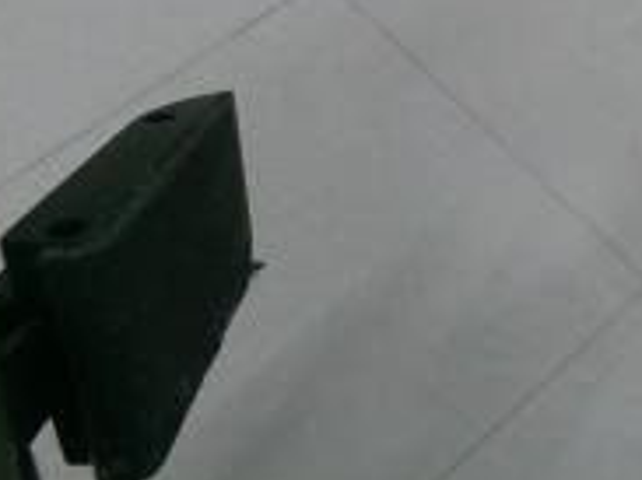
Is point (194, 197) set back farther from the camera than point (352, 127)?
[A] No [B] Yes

A

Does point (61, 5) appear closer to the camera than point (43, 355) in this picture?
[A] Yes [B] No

B

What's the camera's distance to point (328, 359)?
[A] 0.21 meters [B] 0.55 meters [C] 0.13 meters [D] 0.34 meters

C

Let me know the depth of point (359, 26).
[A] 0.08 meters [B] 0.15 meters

B

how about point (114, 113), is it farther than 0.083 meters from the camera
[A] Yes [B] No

A

